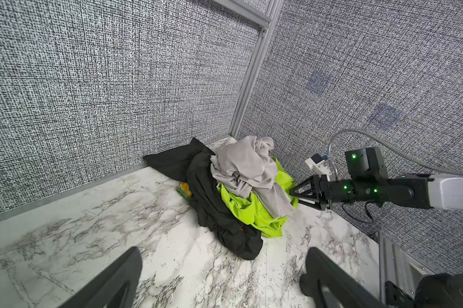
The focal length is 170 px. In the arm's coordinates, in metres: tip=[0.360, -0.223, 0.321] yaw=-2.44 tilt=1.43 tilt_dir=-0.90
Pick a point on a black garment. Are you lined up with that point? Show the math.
Black garment: pixel (215, 215)
Where the gripper would land, going straight down: below the picture
Offset right in the picture ≈ 0.058 m
Offset up in the picture ≈ 0.236 m
Picture right, in the arm's axes = (cos(yaw), sin(yaw)) = (cos(-2.44), sin(-2.44)) = (-0.764, -0.645)
Picture up, in the arm's axes = (-sin(yaw), cos(yaw)) = (0.645, -0.764)
Move = offset right × picture right + offset up × picture up = 0.058 × (-0.764, -0.645) + 0.236 × (0.645, -0.764) = (0.108, -0.218) m
Target = tip + move = (0.360, -0.223) + (0.108, -0.218) = (0.468, -0.441) m
Distance to move = √(0.108² + (-0.218)²) = 0.243 m
Lined up (within 0.02 m)? 0.243 ≥ 0.02, so no
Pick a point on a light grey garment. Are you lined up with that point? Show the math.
Light grey garment: pixel (244, 168)
Where the gripper would land, going straight down: below the picture
Offset right in the picture ≈ 0.109 m
Offset up in the picture ≈ 0.307 m
Picture right, in the arm's axes = (cos(yaw), sin(yaw)) = (cos(-2.44), sin(-2.44)) = (-0.764, -0.645)
Picture up, in the arm's axes = (-sin(yaw), cos(yaw)) = (0.645, -0.764)
Move = offset right × picture right + offset up × picture up = 0.109 × (-0.764, -0.645) + 0.307 × (0.645, -0.764) = (0.115, -0.305) m
Target = tip + move = (0.360, -0.223) + (0.115, -0.305) = (0.475, -0.528) m
Distance to move = √(0.115² + (-0.305)²) = 0.326 m
Lined up (within 0.02 m)? 0.326 ≥ 0.02, so no
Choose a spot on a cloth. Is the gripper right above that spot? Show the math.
Cloth: pixel (247, 209)
Where the gripper would land, going straight down: below the picture
Offset right in the picture ≈ 0.132 m
Offset up in the picture ≈ 0.238 m
Picture right, in the arm's axes = (cos(yaw), sin(yaw)) = (cos(-2.44), sin(-2.44)) = (-0.764, -0.645)
Picture up, in the arm's axes = (-sin(yaw), cos(yaw)) = (0.645, -0.764)
Move = offset right × picture right + offset up × picture up = 0.132 × (-0.764, -0.645) + 0.238 × (0.645, -0.764) = (0.053, -0.267) m
Target = tip + move = (0.360, -0.223) + (0.053, -0.267) = (0.413, -0.490) m
Distance to move = √(0.053² + (-0.267)²) = 0.272 m
Lined up (within 0.02 m)? 0.272 ≥ 0.02, so no
